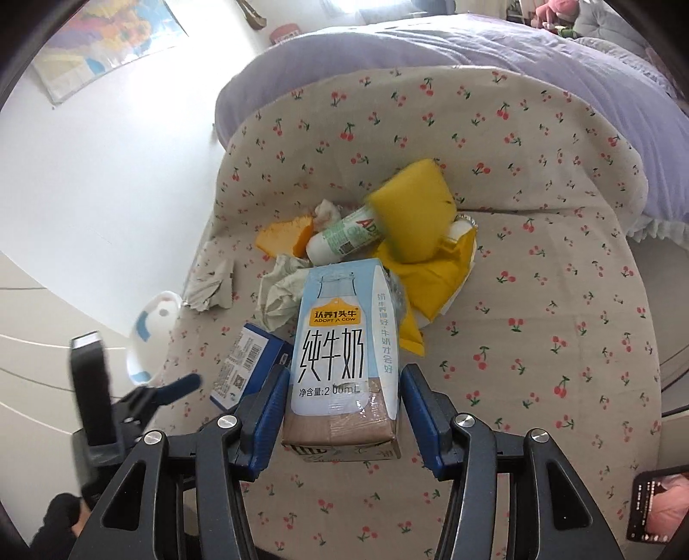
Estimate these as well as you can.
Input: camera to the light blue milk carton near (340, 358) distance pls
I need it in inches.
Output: 4.5 inches, roughly.
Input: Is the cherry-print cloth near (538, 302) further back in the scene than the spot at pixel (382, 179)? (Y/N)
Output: N
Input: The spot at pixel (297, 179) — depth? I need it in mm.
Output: That's 263 millimeters.
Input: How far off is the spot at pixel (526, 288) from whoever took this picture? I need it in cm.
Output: About 19.5 centimeters.
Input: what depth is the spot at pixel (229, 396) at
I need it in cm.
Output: Roughly 22.2 centimeters.
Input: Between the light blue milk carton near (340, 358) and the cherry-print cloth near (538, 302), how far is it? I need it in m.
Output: I get 0.184 meters.
